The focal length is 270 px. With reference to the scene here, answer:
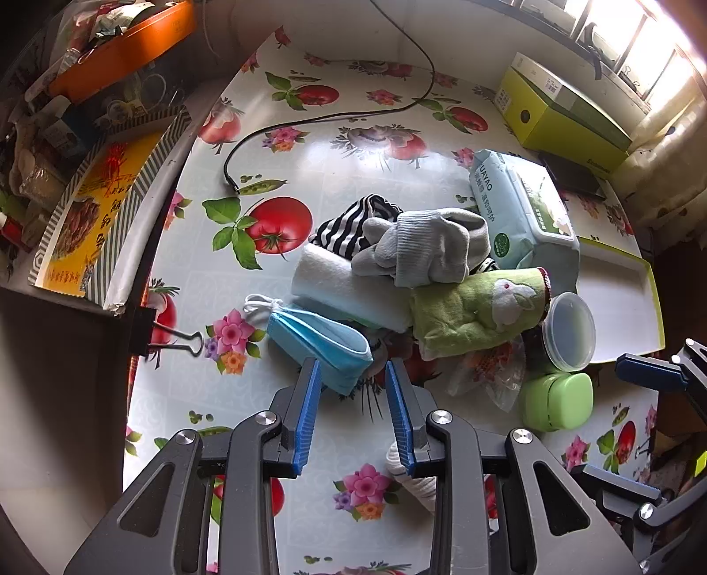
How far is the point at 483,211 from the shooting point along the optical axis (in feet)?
0.855

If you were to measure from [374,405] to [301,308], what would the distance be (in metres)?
0.102

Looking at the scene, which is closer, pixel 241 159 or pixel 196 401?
pixel 196 401

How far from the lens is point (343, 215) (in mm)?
223

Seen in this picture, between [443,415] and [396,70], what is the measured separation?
1.832ft

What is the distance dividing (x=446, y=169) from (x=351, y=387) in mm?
274

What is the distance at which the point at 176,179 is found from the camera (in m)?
0.297

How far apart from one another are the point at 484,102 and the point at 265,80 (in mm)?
398

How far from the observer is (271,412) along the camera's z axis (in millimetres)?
82

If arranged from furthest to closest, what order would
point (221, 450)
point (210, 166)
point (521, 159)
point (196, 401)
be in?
point (210, 166) > point (521, 159) > point (196, 401) > point (221, 450)

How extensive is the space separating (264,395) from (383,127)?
0.349 meters

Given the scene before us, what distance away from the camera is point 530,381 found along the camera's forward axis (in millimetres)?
212

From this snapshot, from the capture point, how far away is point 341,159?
0.950 ft

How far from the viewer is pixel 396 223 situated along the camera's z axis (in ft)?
0.619

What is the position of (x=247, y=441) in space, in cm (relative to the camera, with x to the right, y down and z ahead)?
(-3.0, 4.2, 6.7)

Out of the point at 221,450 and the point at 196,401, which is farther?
the point at 196,401

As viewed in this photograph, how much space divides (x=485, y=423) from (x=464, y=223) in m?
0.177

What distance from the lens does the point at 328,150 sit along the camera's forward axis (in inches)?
11.57

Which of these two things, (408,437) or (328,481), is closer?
(408,437)

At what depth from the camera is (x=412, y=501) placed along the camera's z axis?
0.607ft

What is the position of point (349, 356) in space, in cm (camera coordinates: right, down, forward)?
(-0.1, 4.2, 18.8)

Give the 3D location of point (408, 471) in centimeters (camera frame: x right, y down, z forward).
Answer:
(1.7, 5.1, 6.7)

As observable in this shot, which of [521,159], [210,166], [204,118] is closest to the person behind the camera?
[521,159]
